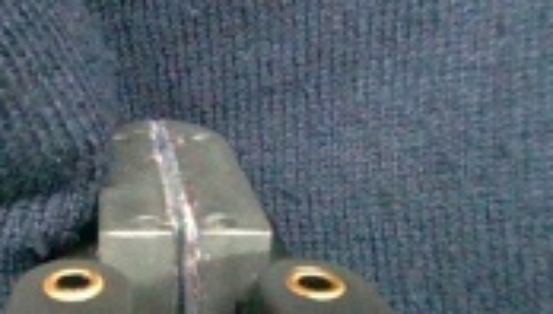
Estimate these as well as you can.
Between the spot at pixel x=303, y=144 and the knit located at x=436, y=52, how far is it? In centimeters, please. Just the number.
4
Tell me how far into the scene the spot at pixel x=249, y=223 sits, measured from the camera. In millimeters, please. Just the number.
89
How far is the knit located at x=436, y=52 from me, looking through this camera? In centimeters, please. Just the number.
17
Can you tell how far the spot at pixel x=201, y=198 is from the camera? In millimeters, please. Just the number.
95
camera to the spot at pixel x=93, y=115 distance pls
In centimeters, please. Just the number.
11
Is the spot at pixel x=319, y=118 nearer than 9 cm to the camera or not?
No.
